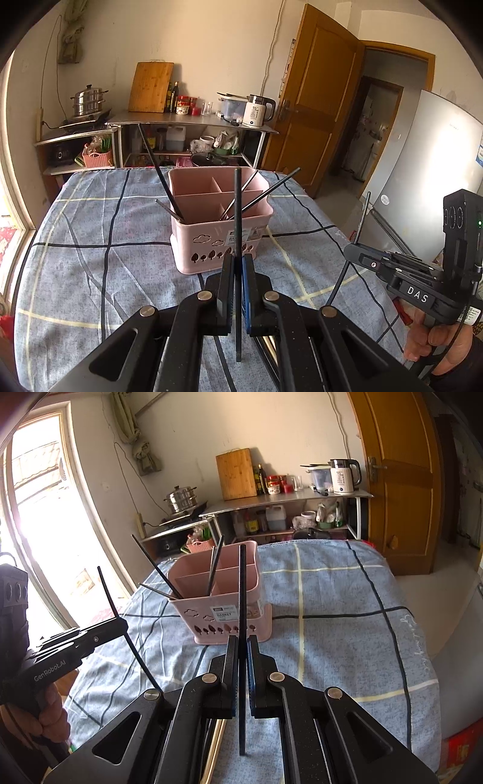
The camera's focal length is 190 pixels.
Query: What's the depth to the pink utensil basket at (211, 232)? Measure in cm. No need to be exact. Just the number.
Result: 25
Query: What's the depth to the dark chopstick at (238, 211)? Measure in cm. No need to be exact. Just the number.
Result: 12
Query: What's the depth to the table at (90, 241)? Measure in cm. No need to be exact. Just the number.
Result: 27
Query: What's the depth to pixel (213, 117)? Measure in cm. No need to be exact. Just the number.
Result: 131
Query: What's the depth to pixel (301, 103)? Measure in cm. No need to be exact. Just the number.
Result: 127
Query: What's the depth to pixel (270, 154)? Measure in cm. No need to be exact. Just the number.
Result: 152
